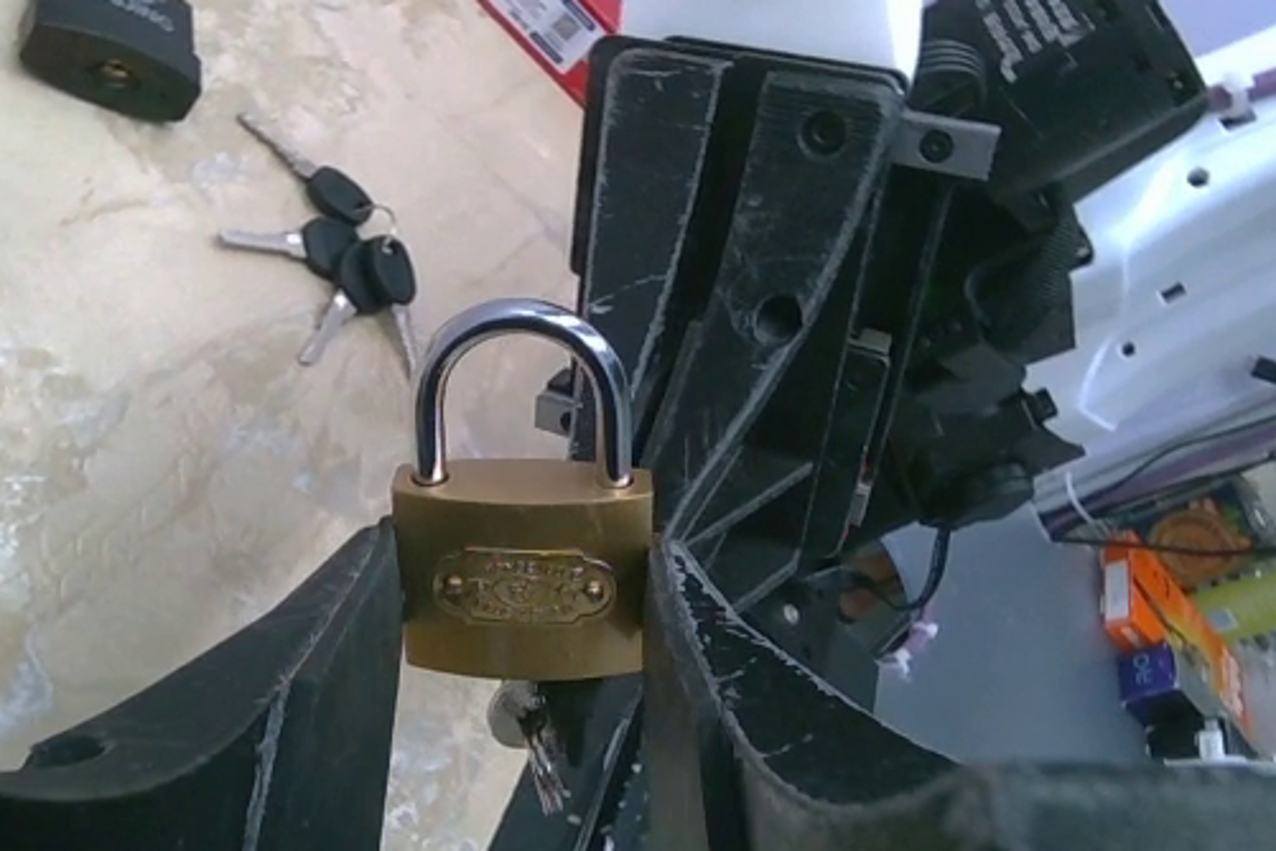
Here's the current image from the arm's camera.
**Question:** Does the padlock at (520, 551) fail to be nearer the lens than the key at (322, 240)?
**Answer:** No

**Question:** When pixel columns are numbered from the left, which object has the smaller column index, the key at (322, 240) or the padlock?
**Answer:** The key

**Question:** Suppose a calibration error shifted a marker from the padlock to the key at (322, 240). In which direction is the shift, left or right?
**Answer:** Left

